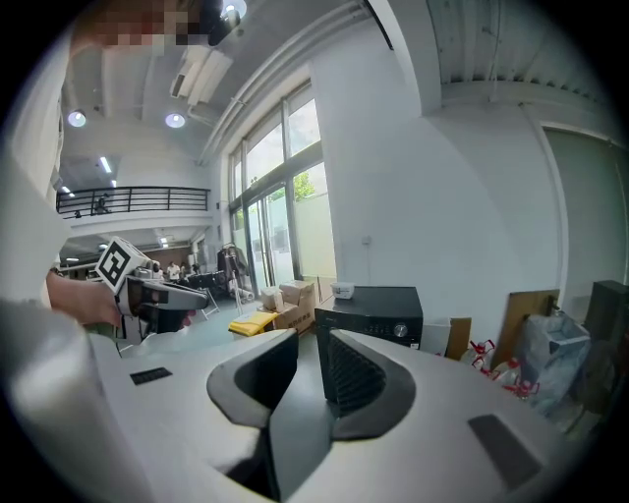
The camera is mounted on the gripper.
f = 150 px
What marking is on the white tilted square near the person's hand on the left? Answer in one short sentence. It has a black and white blocky marker pattern.
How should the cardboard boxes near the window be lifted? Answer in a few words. From underneath, with a steady grip.
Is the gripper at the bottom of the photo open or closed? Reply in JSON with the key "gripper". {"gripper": "open"}
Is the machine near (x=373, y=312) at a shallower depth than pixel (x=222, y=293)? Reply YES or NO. YES
